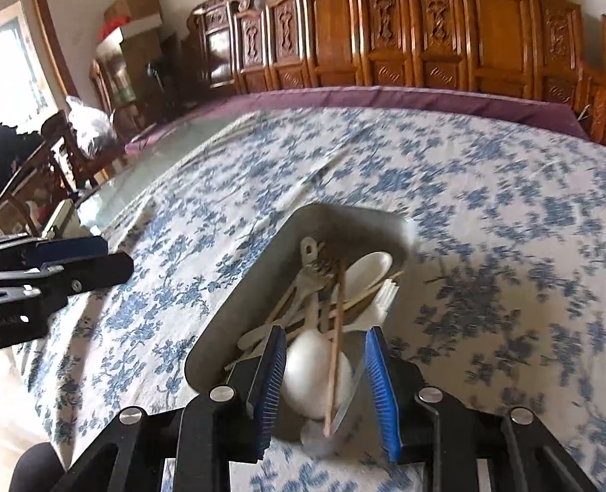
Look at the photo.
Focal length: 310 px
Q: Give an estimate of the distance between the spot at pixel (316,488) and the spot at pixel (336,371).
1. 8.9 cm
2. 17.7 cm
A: 1. 8.9 cm
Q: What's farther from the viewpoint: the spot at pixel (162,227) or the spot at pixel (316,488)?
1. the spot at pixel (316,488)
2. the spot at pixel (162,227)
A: 2. the spot at pixel (162,227)
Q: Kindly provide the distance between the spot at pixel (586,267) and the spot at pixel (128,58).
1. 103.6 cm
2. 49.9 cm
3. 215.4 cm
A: 3. 215.4 cm
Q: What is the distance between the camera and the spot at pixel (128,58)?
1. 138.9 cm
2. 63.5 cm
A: 1. 138.9 cm
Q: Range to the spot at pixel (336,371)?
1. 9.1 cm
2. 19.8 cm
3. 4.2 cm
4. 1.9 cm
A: 2. 19.8 cm
